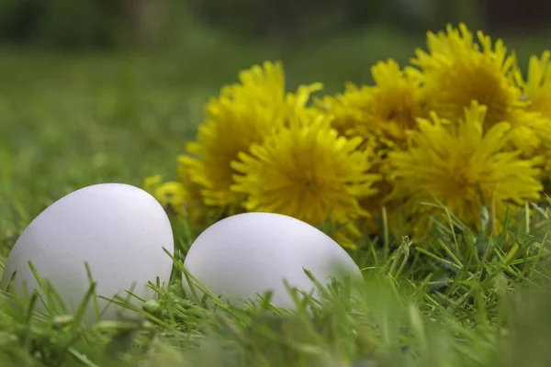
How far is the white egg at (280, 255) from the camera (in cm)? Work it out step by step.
Opposite edges: (184, 259), (360, 272)
Physical span ~ 5.4 cm
Apparent span = sqrt((360 - 184)**2 + (272 - 259)**2) = 176 px
Focal length ~ 2750 px
Distance = focal length * physical span / apparent span = 2750 * 5.4 / 176 = 84.4 cm
